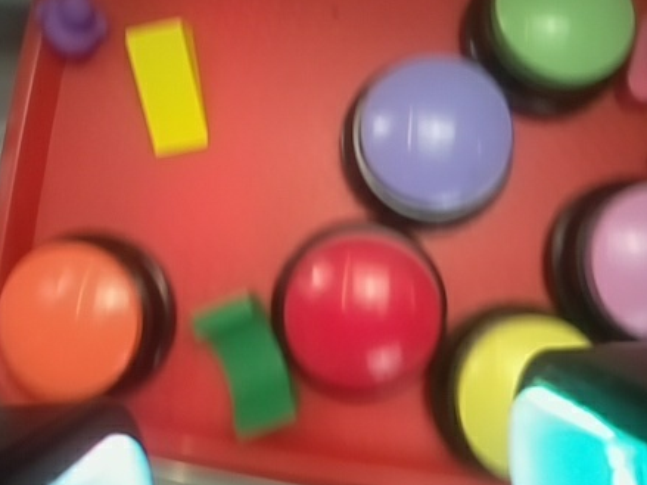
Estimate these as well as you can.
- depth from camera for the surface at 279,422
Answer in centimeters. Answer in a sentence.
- From the viewpoint of this photo, the surface at 279,422 is 22.1 cm away.
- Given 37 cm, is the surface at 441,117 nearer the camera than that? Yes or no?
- Yes
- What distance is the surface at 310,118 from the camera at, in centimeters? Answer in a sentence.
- Relative to the camera, the surface at 310,118 sits at a depth of 25.9 cm.
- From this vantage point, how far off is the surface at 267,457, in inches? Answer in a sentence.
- Relative to the camera, the surface at 267,457 sits at a depth of 9.3 in.
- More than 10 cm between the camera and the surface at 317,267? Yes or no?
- Yes
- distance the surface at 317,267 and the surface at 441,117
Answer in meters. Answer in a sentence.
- The distance from the surface at 317,267 to the surface at 441,117 is 0.090 m.
